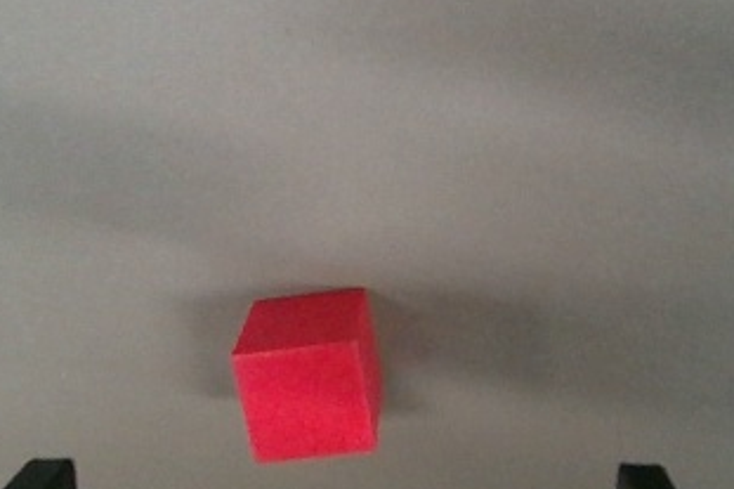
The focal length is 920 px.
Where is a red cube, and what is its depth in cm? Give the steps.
Location: (307, 353)
Endpoints: (297, 295), (317, 455)
Apparent size = sqrt((317 - 297)^2 + (455 - 295)^2) = 161 px
Actual size: about 4.4 cm
Depth = focal length * actual size / apparent size = 920 * 4.4 / 161 = 25.1 cm
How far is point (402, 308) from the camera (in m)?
0.27
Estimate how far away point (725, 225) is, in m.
0.26
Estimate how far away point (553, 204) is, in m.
0.26
